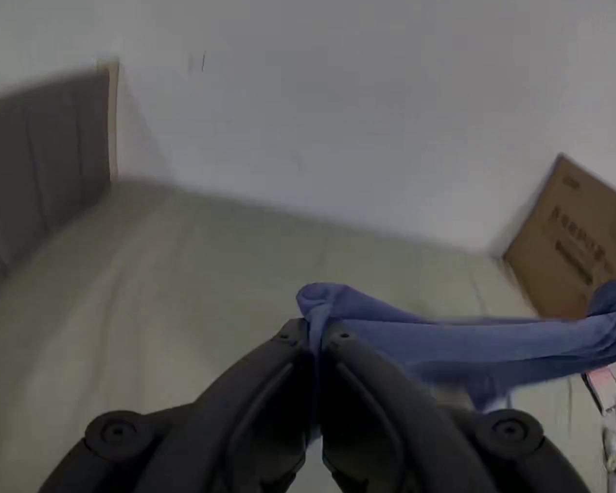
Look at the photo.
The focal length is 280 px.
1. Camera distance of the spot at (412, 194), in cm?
81.8
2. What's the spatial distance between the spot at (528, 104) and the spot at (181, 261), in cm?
107.9
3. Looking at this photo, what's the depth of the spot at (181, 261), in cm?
54.9
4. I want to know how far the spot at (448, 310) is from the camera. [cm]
63.7
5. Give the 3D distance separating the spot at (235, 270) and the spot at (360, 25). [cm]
66.2
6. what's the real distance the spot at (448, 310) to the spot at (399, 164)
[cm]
43.4
